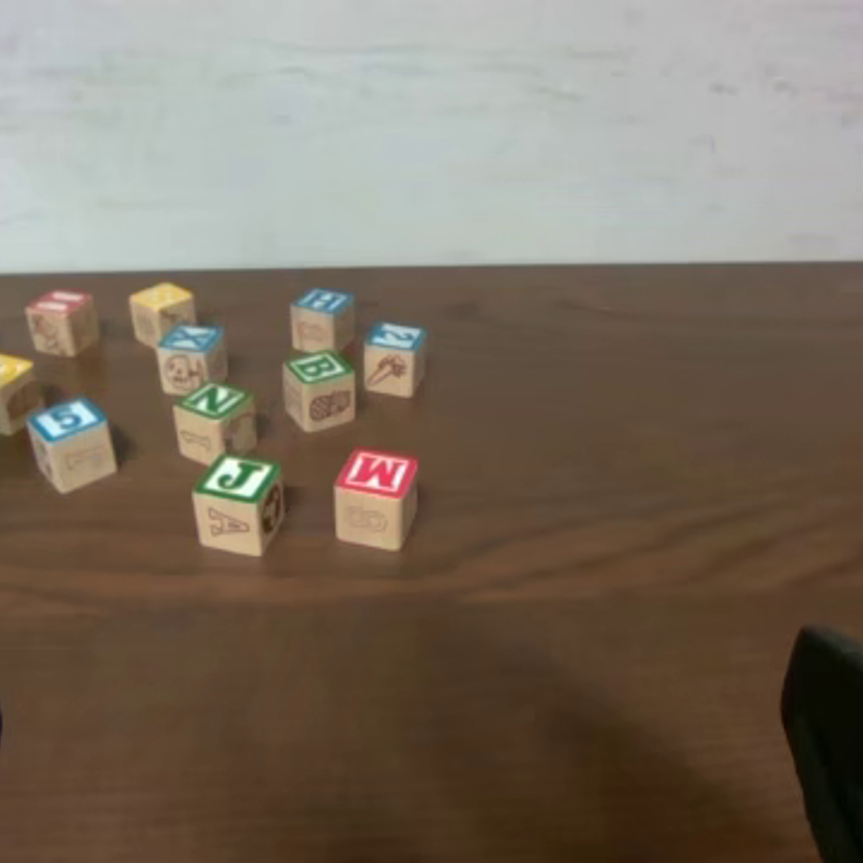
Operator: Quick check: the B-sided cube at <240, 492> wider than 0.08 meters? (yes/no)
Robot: no
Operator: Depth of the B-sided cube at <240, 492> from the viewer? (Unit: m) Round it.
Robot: 0.33
